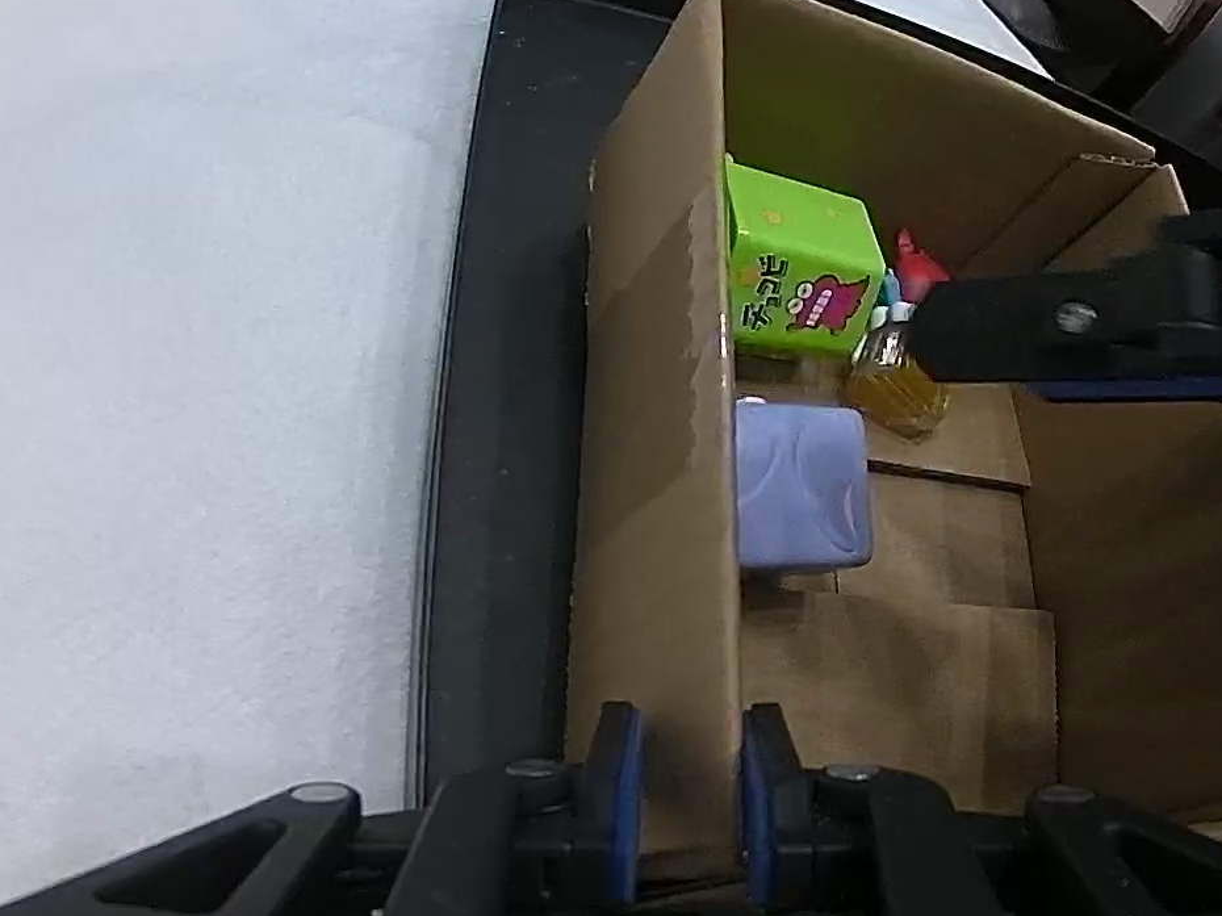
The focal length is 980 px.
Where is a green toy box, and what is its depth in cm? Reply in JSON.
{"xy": [803, 247], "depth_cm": 24.2}
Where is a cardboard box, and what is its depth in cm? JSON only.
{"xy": [1072, 598], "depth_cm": 27.3}
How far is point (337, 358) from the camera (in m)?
0.245
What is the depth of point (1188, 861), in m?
0.078
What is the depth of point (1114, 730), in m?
0.245
